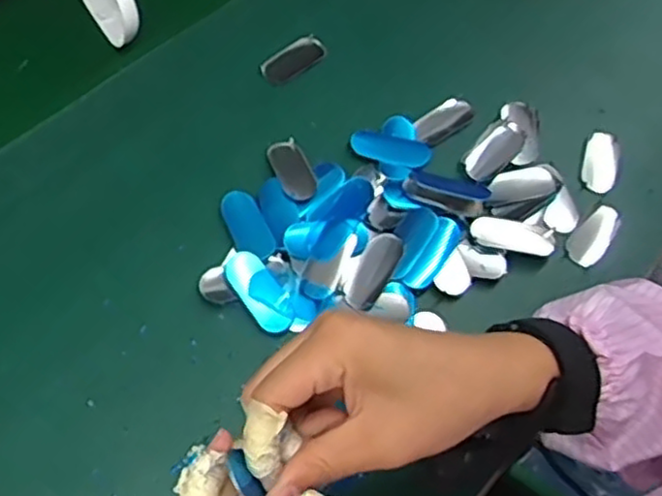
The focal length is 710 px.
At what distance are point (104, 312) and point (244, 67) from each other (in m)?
0.23

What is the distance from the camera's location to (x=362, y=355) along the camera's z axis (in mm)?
291

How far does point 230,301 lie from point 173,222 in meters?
0.07

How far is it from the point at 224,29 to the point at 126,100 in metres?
0.10

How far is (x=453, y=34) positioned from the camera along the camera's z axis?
61.4cm

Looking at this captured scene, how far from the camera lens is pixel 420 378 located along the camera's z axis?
296 millimetres

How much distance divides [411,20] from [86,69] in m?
0.27

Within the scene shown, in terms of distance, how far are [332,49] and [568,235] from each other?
0.23 m

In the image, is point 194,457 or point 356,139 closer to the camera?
point 194,457

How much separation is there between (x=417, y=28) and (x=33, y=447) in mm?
438

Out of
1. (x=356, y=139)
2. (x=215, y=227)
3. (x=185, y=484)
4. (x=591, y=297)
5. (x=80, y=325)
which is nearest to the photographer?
(x=185, y=484)

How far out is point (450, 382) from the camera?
0.30m

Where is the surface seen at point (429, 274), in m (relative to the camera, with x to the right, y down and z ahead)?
(0.066, 0.018, 0.478)

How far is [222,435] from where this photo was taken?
29.2 cm

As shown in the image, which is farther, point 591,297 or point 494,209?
point 494,209

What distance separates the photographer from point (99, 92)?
528 millimetres

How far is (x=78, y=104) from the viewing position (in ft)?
1.71

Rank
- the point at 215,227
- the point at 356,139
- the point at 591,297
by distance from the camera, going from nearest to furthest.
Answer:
the point at 591,297, the point at 215,227, the point at 356,139

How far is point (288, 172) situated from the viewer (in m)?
0.50

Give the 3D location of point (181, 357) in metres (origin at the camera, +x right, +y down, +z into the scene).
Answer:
(-0.093, 0.069, 0.439)

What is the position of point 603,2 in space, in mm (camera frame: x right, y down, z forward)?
(244, -220, 650)

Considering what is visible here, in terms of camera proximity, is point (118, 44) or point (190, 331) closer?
point (190, 331)

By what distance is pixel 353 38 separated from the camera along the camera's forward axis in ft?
1.93
